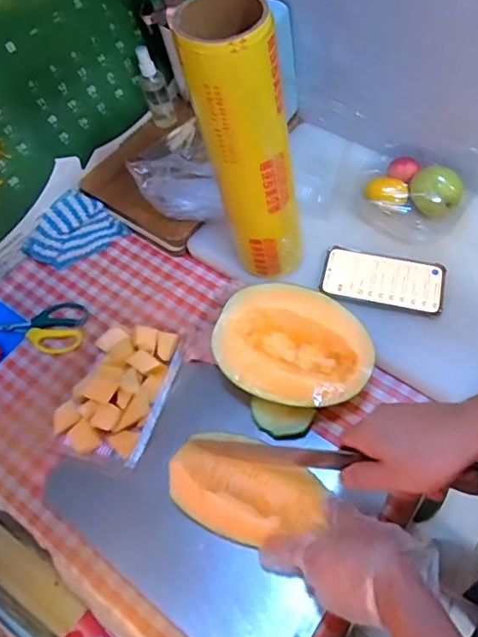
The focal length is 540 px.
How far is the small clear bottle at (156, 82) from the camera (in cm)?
86.9
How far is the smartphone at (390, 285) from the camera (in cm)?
70.9
